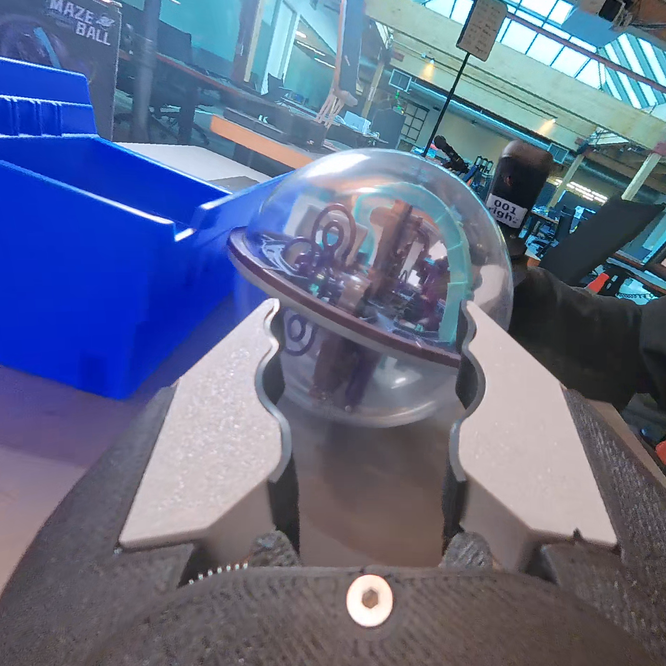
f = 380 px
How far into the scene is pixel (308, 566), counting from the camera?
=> 16.2 centimeters from the camera.
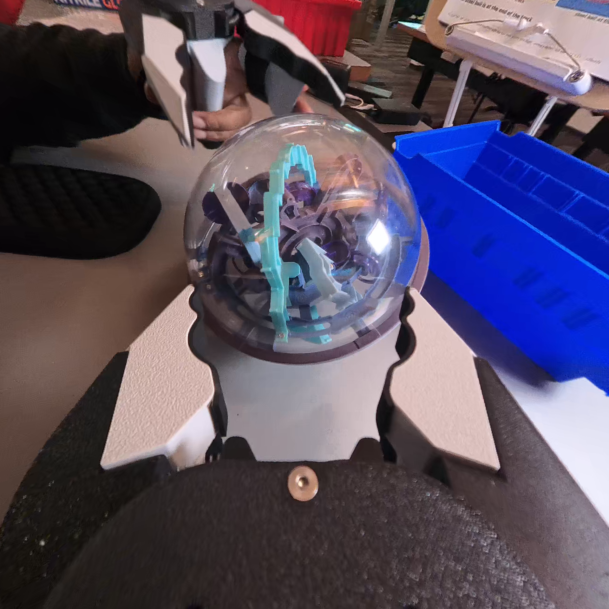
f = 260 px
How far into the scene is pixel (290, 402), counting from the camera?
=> 19.9 centimeters from the camera.
